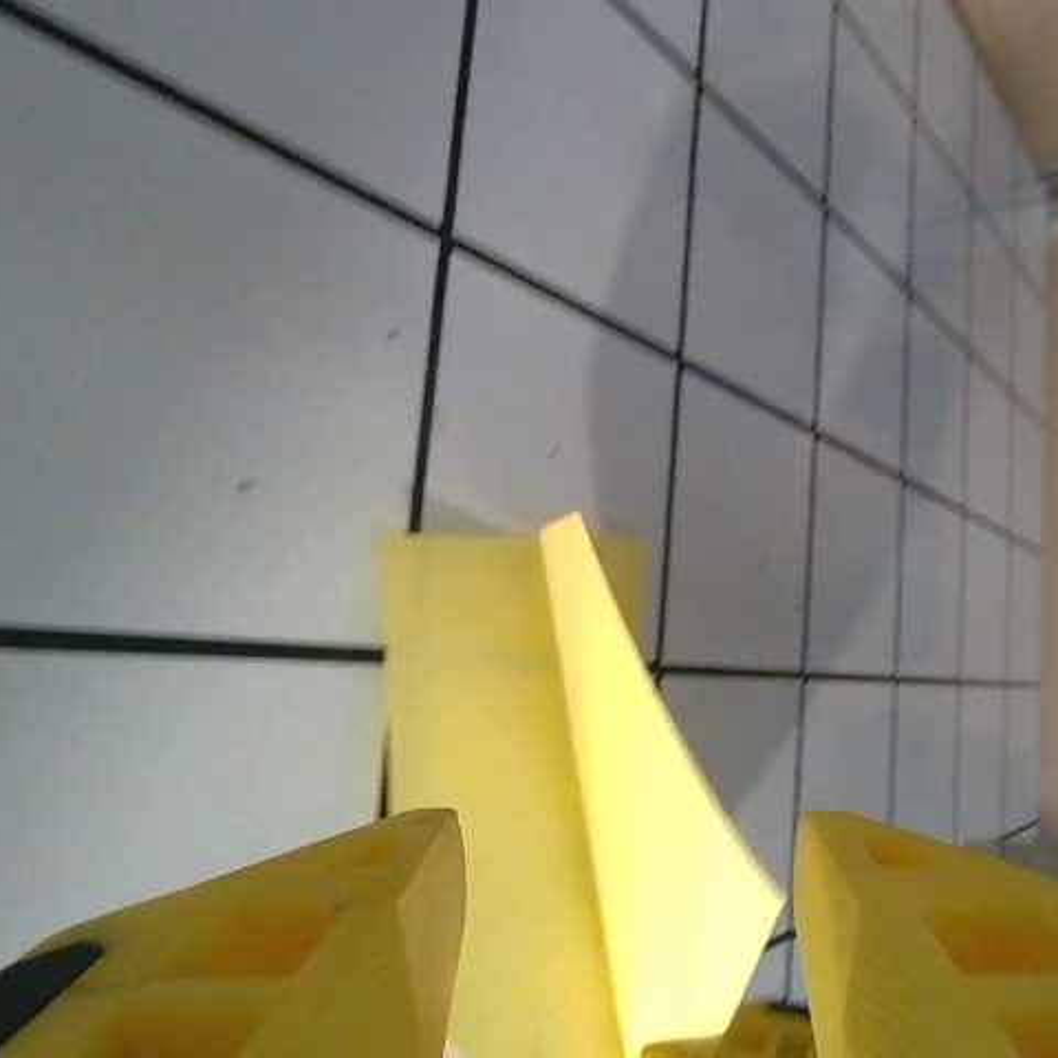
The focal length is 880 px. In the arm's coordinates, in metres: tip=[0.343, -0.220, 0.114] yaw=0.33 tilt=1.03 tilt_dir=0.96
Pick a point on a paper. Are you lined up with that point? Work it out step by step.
Paper: pixel (624, 909)
Going straight down, the gripper lands at: (164, 749)
Offset right in the picture: about 0.108 m
Offset up in the picture: about -0.053 m
Picture right, in the arm's axes = (cos(yaw), sin(yaw)) = (cos(0.33), sin(0.33)) = (0.946, 0.324)
Picture up, in the arm's axes = (-sin(yaw), cos(yaw)) = (-0.324, 0.946)
Move = offset right * picture right + offset up * picture up = 0.108 * (0.946, 0.324) + (-0.053) * (-0.324, 0.946) = (0.119, -0.015) m
Goal = tip + move = (0.343, -0.220) + (0.119, -0.015) = (0.462, -0.235) m
Length of the move = sqrt(0.119^2 + (-0.015)^2) = 0.120 m
Lined up (within 0.02 m)? 0.120 >= 0.02, so no
